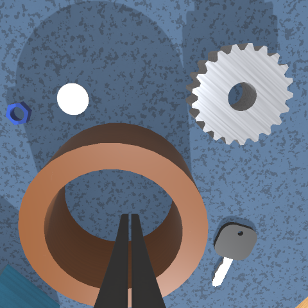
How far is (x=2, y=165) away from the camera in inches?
7.68

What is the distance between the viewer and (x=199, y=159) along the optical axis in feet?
0.659

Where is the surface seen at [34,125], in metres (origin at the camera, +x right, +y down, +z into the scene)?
(-0.077, -0.019, 0.188)

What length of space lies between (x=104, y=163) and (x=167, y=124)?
2.39 inches

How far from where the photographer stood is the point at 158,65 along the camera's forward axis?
7.11 inches

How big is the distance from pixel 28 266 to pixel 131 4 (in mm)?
198

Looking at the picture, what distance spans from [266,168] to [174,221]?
73 mm

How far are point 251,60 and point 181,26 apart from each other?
0.149ft

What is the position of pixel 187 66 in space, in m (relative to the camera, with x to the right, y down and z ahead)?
(0.020, -0.054, 0.182)

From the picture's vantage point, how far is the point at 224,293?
0.237 meters

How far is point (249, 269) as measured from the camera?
23.1cm

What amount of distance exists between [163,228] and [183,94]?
0.304 feet

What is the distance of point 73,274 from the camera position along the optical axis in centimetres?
17.0

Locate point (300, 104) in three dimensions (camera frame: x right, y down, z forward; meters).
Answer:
(0.093, -0.032, 0.193)

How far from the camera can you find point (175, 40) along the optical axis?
177 millimetres

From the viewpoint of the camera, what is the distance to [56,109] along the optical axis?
0.609 ft

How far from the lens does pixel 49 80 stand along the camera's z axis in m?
0.180
